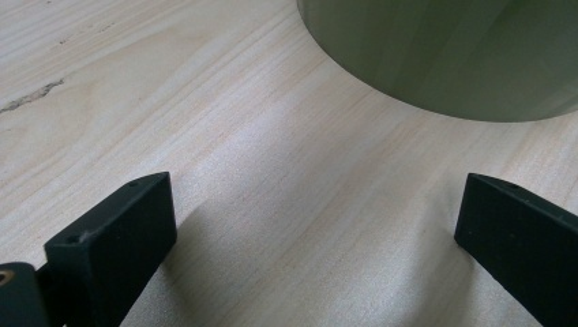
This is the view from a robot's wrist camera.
**Is point <138, 220> nearer to the camera than point <286, 243>, or the other way round?**
point <138, 220>

**What depth does the camera see point <351, 30> at, in inches? Just the number.**
4.4

**What depth does the camera see point <289, 173> at, in inches? Just the number.**
4.2

**From this vantage point, how far off is point <14, 228>, in inches? Just the number.**
3.9

**I need to know which of point <544, 151> and point <128, 275> is farther from the camera.**
point <544, 151>

